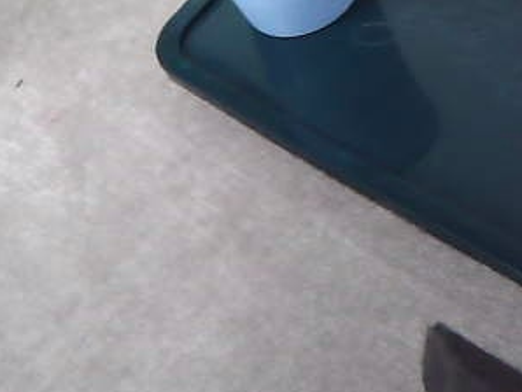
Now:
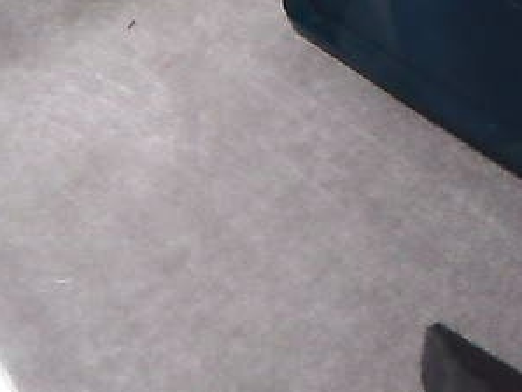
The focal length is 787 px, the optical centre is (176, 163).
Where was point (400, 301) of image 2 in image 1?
[272, 326]
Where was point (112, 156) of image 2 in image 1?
[5, 212]
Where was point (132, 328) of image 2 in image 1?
[27, 379]
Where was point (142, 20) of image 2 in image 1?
[30, 78]
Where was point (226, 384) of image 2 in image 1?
out of view
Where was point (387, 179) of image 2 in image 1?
[257, 212]
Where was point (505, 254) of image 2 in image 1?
[361, 272]
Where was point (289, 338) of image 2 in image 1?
[174, 373]
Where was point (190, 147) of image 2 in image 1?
[77, 198]
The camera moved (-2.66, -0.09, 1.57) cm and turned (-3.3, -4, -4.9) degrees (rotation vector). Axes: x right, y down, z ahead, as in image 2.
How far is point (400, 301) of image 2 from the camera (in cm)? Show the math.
Match in image 1: (272, 326)
Lens distortion: small
Corrected for the turn = (272, 326) rotated by (3.3, 4, 4.9) degrees = (315, 291)
Shift in x = 315 - 400 = -85 px
Pixels from centre = 315 - 176 = 139 px
Depth = (focal length · move right - pixels from centre · move ahead) / shift = (787 · (-2.66) - 139 · 1.57) / (-85) = (-2093.42 - 218.23) / (-85) = -2311.65 / (-85) = 27.2 cm
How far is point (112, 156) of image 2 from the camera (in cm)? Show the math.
Match in image 1: (5, 212)
Lens distortion: small
Corrected for the turn = (5, 212) rotated by (3.3, 4, 4.9) degrees = (60, 154)
Shift in x = 60 - 112 = -52 px
Pixels from centre = 60 - 176 = -116 px
Depth = (focal length · move right - pixels from centre · move ahead) / shift = (787 · (-2.66) - (-116) · 1.57) / (-52) = (-2093.42 - (-182.12)) / (-52) = -1911.3 / (-52) = 36.8 cm
